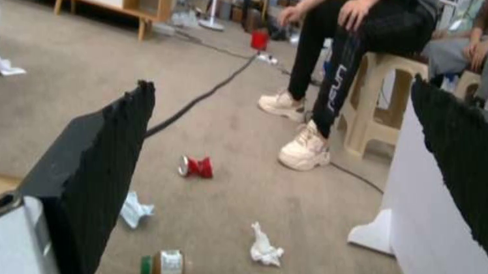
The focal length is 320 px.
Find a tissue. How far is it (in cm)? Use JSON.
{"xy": [266, 248], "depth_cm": 83.8}
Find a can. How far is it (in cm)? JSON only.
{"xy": [196, 167], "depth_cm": 107.2}
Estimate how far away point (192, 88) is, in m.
1.859
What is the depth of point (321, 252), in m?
0.918
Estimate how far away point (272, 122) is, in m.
1.743
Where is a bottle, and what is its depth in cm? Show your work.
Position in the image: (162, 269)
Opposite edges: (139, 268), (184, 268)
Size in pixels = 184 − 139 = 45 px
Actual size ≈ 9.4 cm
Distance from the camera = focal length × actual size ÷ size in pixels = 320 × 9.4 ÷ 45 = 66.8 cm
